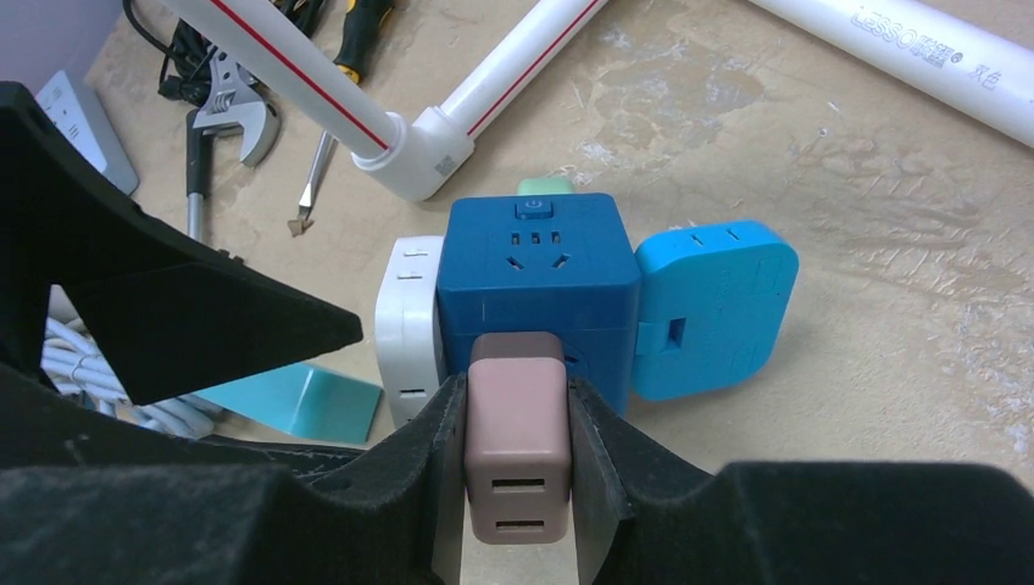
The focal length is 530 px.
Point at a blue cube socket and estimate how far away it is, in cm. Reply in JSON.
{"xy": [540, 268], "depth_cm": 15.3}
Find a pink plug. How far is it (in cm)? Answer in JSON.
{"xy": [518, 439], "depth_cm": 12.2}
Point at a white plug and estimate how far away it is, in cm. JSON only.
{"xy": [407, 335], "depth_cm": 14.3}
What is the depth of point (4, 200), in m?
0.125
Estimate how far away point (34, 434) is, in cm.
7.4
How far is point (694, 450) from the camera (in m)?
0.213
